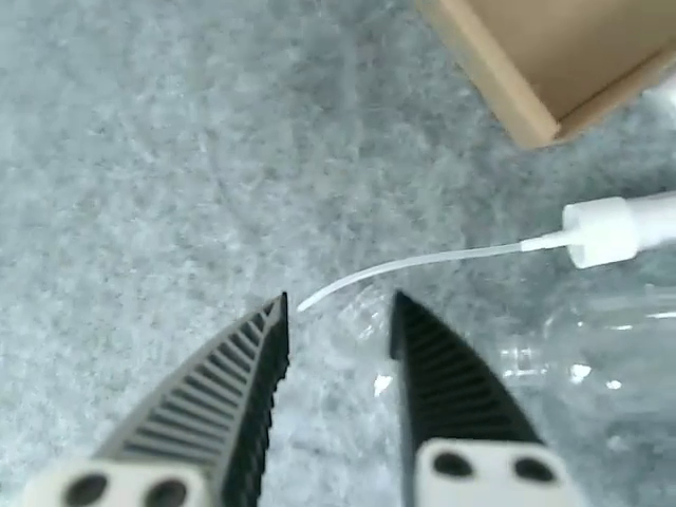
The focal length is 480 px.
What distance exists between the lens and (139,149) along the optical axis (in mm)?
225

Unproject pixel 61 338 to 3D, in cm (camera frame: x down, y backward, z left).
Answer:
(4.4, -24.1, 13.3)

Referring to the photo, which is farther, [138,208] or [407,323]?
[138,208]

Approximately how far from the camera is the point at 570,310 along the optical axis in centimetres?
18.7

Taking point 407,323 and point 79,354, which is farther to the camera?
point 79,354

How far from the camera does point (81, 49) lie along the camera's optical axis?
22.6cm

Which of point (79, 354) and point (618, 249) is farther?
point (79, 354)

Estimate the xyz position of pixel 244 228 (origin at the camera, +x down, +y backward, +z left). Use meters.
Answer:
(-0.010, -0.217, 0.038)

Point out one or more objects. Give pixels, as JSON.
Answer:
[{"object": "cardboard box", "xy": [527, 74]}]

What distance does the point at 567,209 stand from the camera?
0.172 meters

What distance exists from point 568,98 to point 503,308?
0.086 m

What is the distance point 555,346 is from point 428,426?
124 mm

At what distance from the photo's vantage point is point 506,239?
0.642ft

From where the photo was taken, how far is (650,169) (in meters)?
0.181

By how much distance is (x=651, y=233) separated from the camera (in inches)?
6.42

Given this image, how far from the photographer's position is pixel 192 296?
0.225 meters

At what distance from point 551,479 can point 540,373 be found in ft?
0.423

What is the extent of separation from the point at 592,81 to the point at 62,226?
242 millimetres
